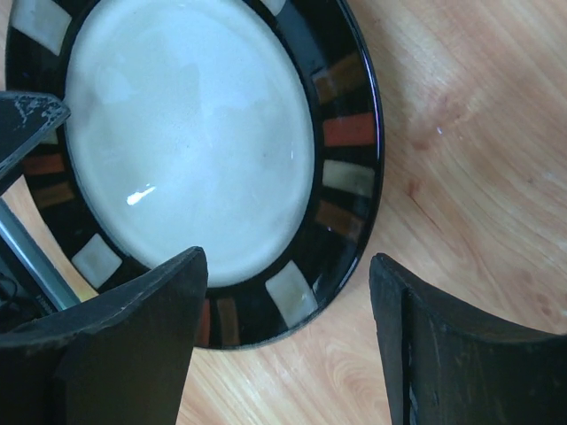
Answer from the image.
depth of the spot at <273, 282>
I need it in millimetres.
approx. 192mm
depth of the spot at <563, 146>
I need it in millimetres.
approx. 135mm
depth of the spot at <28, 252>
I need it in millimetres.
approx. 311mm
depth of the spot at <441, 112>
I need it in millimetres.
approx. 151mm
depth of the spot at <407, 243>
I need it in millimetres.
approx. 173mm
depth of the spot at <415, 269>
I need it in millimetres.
approx. 175mm
